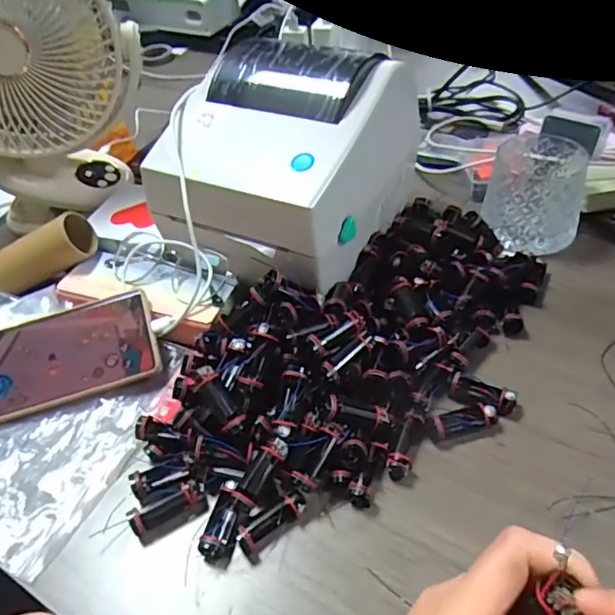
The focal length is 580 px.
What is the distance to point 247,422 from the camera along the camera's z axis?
1.335ft

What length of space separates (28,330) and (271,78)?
11.31 inches

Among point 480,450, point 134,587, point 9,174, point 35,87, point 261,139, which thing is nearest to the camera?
point 134,587

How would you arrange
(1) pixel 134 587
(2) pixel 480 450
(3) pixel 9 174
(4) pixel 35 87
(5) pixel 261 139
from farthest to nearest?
(3) pixel 9 174 → (4) pixel 35 87 → (5) pixel 261 139 → (2) pixel 480 450 → (1) pixel 134 587

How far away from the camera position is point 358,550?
35.8 cm

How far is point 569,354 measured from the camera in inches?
17.75

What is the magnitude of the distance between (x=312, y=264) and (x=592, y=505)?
0.813 ft

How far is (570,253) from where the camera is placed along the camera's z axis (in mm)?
541

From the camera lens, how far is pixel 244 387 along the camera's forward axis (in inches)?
16.03

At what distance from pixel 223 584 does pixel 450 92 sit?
2.108 ft

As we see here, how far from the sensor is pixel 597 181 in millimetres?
541

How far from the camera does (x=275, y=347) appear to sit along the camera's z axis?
40.9 centimetres

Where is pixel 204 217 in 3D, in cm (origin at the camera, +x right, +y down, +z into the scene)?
(-8.1, -7.1, 45.2)

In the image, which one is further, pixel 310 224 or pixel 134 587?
pixel 310 224

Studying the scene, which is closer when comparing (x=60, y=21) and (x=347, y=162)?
(x=347, y=162)

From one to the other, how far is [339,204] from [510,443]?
0.697ft

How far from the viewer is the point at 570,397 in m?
0.420

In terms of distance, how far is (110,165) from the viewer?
0.635 meters

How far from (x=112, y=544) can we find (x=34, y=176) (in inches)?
16.46

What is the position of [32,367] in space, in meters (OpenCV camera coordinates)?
(-0.219, 0.047, 0.459)

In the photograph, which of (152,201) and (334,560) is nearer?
(334,560)

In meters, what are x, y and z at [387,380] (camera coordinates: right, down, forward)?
(0.057, 0.051, 0.407)

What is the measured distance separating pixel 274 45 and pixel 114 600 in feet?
1.437
